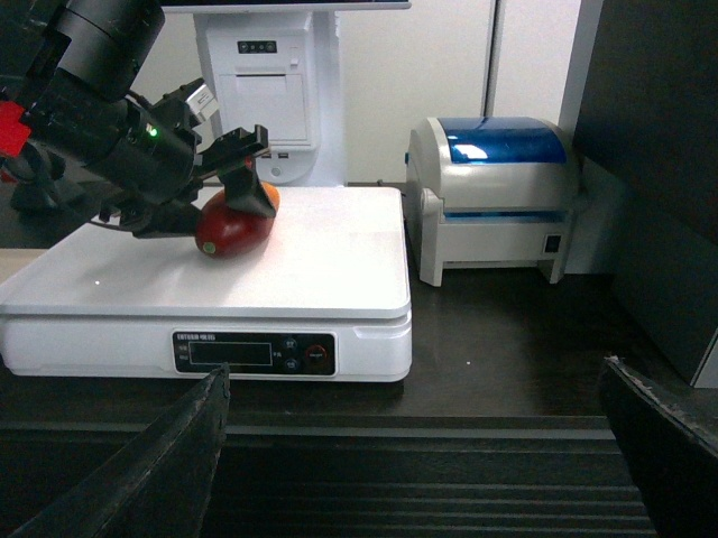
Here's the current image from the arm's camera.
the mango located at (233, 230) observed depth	0.360 meters.
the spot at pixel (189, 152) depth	0.319 meters.
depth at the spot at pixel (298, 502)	0.411 meters.
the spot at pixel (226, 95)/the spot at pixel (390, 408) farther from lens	The spot at pixel (226, 95).
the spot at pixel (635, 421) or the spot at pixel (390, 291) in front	The spot at pixel (635, 421).
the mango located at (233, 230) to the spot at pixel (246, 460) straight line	0.190 meters.
